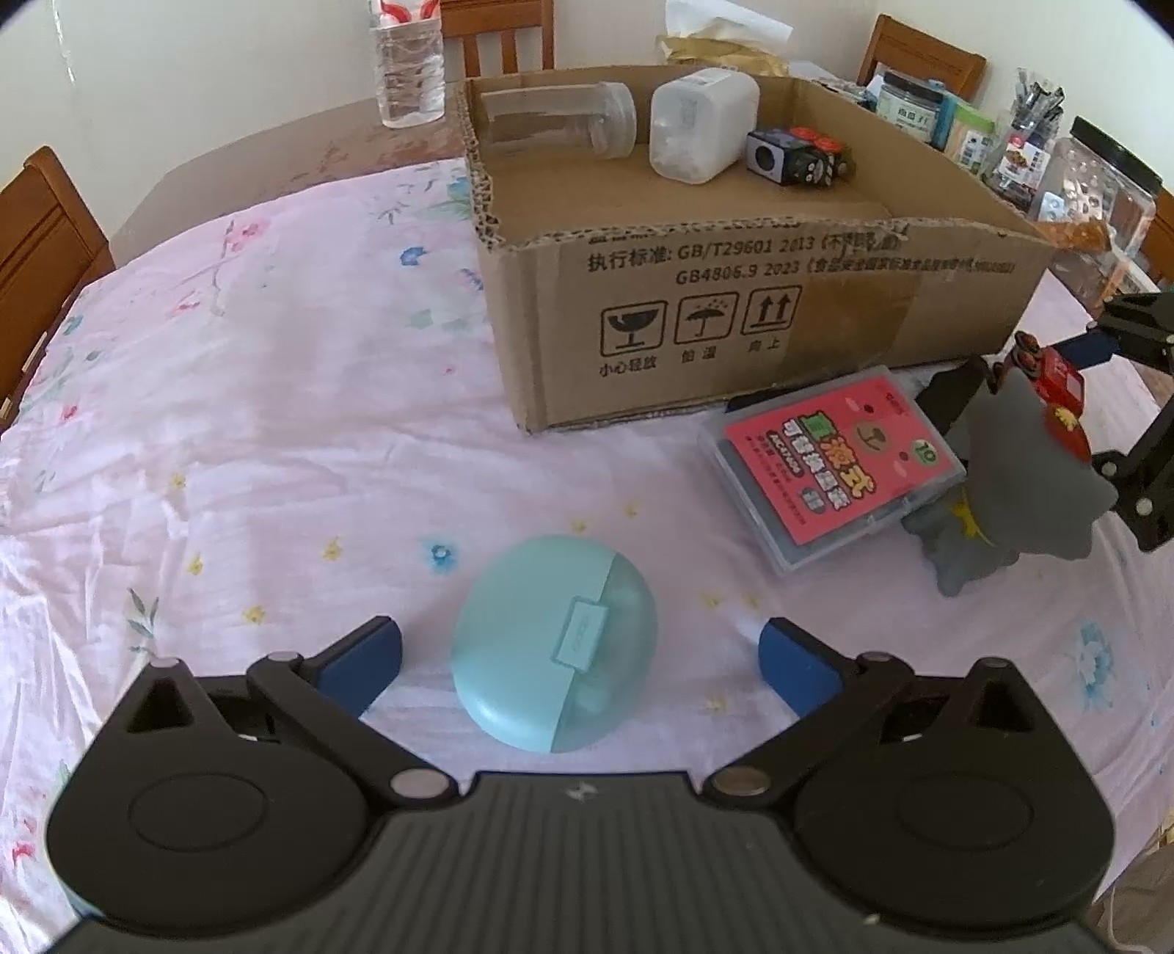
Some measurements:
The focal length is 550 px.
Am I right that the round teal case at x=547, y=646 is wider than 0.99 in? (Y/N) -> Y
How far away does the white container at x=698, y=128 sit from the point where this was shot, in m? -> 0.246 m
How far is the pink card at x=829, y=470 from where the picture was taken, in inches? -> 6.1 in
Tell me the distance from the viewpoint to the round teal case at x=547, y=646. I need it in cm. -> 12.5 cm
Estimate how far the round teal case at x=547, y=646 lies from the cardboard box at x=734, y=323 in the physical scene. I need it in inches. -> 4.5 in
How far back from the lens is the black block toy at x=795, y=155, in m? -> 0.266 m
